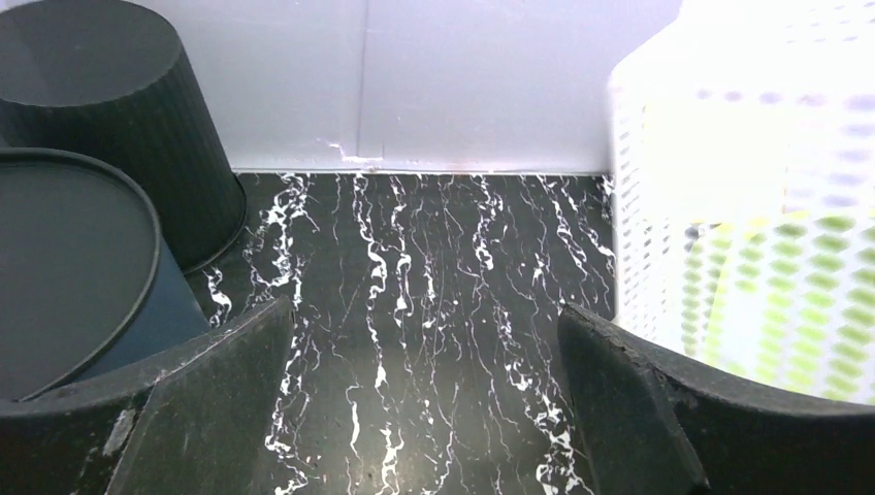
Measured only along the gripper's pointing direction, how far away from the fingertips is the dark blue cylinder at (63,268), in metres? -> 0.118
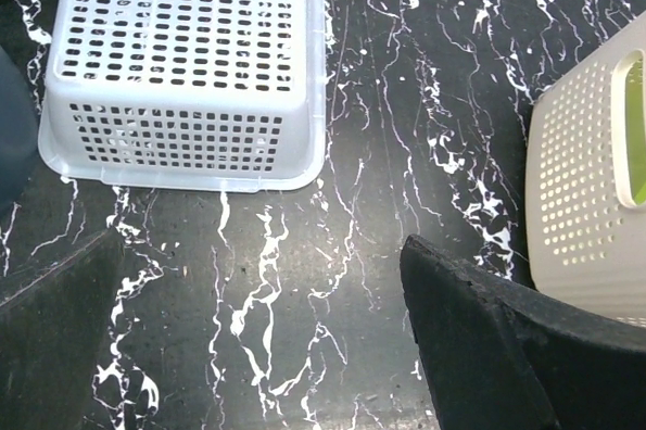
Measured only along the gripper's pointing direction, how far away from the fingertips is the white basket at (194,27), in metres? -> 0.243
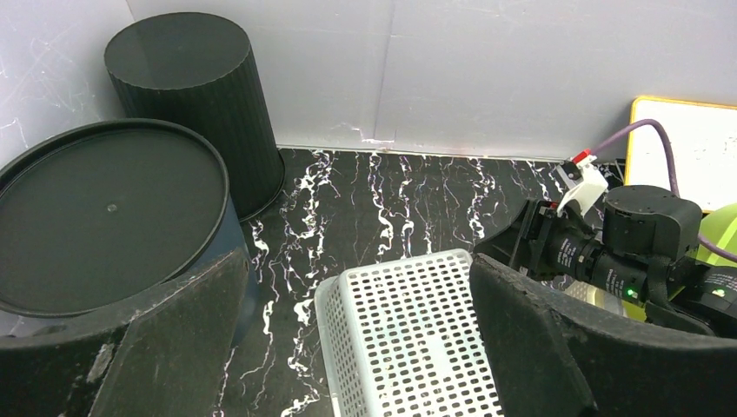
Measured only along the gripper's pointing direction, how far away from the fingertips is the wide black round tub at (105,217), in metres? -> 0.147
